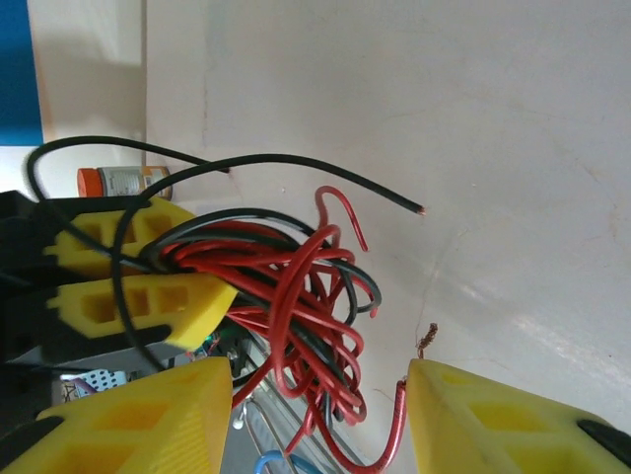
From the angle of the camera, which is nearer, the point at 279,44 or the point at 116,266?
the point at 116,266

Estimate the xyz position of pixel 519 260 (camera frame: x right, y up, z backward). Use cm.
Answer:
(10.2, -1.2, -19.2)

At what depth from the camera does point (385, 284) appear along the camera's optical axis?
0.860 feet

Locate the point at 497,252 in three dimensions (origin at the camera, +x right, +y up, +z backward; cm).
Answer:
(9.5, -0.8, -20.0)

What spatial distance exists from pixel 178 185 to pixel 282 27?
11.03 inches

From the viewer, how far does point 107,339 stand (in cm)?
12.7

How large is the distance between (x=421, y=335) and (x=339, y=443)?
0.146 meters

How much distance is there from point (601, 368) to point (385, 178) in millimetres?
148

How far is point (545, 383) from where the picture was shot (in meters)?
0.190

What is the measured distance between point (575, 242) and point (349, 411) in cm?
12.4

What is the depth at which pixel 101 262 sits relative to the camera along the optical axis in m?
0.138

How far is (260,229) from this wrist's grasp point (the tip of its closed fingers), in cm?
5.9

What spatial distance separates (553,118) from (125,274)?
19.1 cm

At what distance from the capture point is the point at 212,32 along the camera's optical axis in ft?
1.292

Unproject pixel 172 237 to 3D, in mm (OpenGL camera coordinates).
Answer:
(-49, 0, -133)

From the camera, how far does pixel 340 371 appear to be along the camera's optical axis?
139 mm

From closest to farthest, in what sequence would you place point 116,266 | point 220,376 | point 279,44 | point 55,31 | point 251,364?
point 220,376 → point 116,266 → point 279,44 → point 251,364 → point 55,31

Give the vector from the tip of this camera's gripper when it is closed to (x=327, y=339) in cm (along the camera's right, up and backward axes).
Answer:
(0.4, -0.3, -4.5)

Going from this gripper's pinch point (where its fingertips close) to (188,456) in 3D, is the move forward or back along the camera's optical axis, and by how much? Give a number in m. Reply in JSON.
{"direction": "back", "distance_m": 0.028}

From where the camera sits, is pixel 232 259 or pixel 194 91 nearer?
pixel 232 259

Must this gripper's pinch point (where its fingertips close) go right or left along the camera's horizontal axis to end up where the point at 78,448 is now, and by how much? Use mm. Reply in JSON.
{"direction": "left", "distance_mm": 38}

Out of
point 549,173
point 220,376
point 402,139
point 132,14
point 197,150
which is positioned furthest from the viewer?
point 132,14

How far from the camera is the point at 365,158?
0.852 ft

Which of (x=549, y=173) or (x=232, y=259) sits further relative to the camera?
(x=549, y=173)

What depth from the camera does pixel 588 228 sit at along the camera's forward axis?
167mm

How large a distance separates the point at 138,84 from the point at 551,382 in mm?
672

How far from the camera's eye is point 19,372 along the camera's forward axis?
12.6 cm
